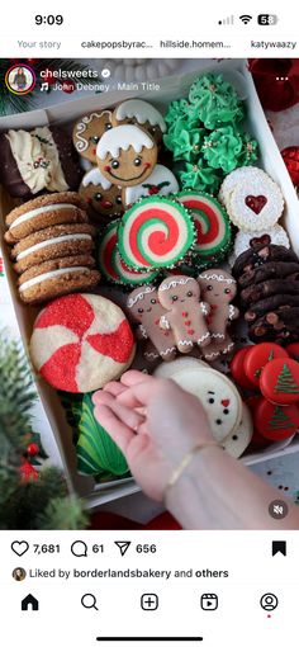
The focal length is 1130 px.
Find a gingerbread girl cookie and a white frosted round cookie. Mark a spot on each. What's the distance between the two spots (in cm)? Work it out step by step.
Gingerbread girl cookie: pixel (219, 310), depth ≈ 93.7 cm
White frosted round cookie: pixel (213, 397), depth ≈ 88.8 cm
Gap across the image ≈ 7.0 cm
Depth gap = 93.7 - 88.8 = 4.9 cm
Total distance = sqrt(gap across the image^2 + depth gap^2) = sqrt(7.0^2 + 4.9^2) = 8.5 cm
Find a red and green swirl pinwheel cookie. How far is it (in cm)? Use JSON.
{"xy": [155, 234], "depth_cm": 94.6}
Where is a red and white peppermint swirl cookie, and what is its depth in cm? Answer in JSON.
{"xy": [81, 343], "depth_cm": 90.1}
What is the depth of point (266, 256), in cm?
92.9
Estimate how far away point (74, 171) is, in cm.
96.0
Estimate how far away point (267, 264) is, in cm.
92.3
